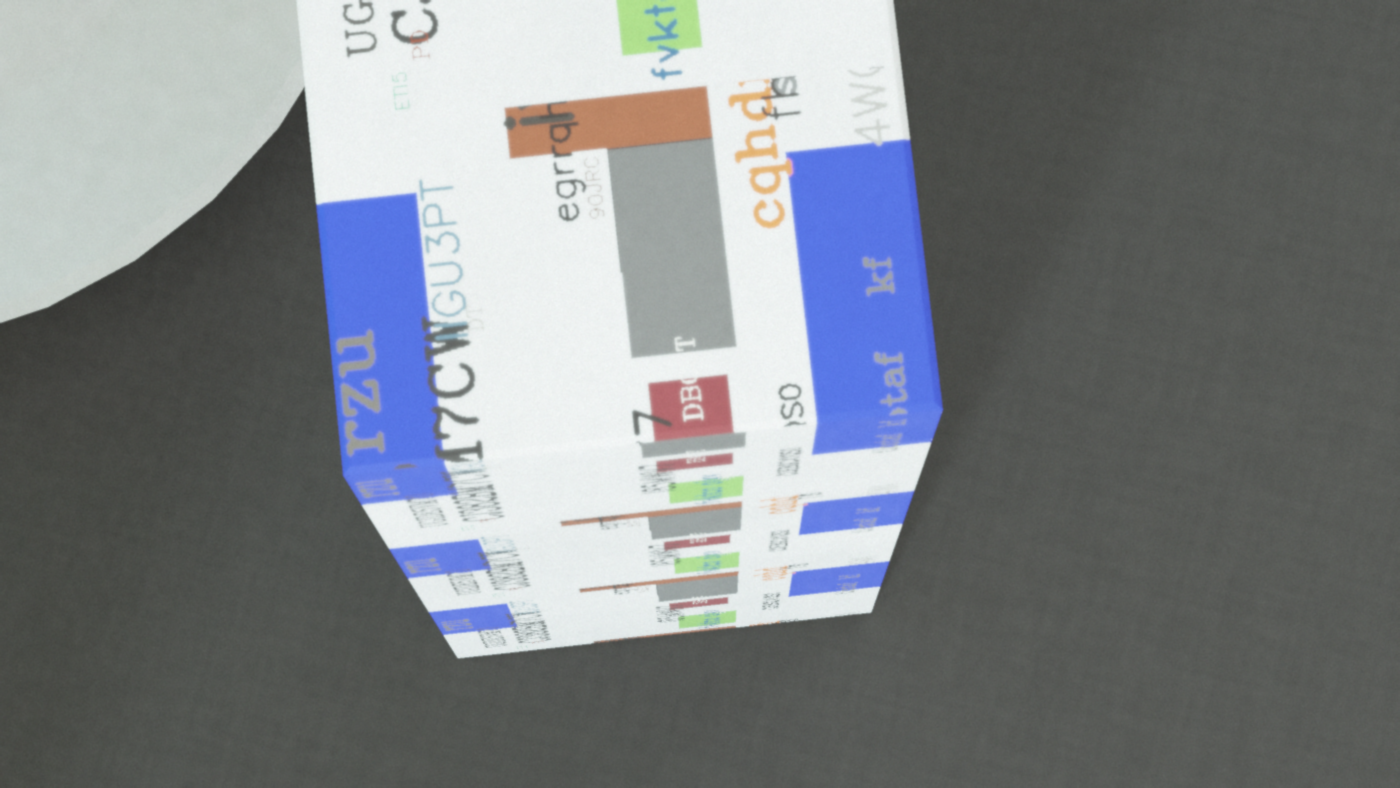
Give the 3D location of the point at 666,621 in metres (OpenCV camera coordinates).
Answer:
(-0.005, 0.035, 0.667)

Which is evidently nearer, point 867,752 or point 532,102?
point 532,102

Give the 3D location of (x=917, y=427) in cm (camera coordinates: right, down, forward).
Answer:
(2.5, 0.4, 48.6)

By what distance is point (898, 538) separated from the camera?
2.266 ft

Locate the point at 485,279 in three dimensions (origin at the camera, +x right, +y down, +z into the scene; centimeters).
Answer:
(-2.4, -1.3, 47.6)

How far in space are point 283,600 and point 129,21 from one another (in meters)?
0.10

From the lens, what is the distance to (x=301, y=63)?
2.224 ft

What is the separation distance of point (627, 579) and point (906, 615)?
0.10 metres

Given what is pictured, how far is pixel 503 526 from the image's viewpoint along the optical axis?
53.2cm

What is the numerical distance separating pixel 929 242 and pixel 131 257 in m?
0.13

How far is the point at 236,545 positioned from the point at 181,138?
6.6cm

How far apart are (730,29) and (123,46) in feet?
0.78

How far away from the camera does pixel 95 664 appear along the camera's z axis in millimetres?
688

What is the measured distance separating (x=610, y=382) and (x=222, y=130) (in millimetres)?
218

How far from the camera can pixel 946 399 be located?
0.69m

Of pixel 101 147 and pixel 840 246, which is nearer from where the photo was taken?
pixel 840 246

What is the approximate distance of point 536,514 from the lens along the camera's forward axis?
0.52 m

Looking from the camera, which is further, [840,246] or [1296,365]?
[1296,365]

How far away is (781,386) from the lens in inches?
18.68

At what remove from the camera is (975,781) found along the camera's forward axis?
2.246 ft

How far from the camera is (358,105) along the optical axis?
18.88 inches
